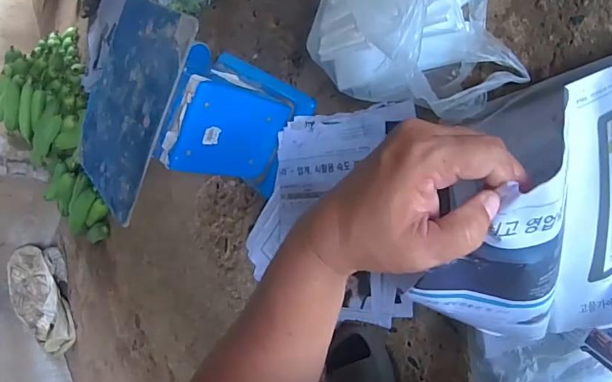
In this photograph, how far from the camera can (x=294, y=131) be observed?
740 mm

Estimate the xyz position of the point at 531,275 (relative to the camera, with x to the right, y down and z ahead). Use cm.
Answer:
(16.0, 5.9, 28.7)

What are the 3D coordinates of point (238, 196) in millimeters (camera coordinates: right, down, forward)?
(-129, 10, 851)

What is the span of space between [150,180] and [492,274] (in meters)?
0.874

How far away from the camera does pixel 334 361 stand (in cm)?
64.7

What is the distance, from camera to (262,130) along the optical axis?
0.720 metres

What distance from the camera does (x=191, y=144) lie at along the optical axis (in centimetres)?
63.6

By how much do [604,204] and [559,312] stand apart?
0.425 ft

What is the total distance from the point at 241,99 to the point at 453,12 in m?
0.333

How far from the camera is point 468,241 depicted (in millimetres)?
208

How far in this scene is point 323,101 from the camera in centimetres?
72.7

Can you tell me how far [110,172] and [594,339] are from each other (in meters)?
0.671

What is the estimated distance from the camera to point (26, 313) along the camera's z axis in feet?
4.924

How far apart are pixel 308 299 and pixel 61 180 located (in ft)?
4.138

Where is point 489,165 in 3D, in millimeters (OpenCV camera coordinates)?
(90, -12, 209)

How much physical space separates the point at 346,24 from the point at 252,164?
10.86 inches

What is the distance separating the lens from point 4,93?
1.143 meters

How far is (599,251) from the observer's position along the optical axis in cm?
38.5
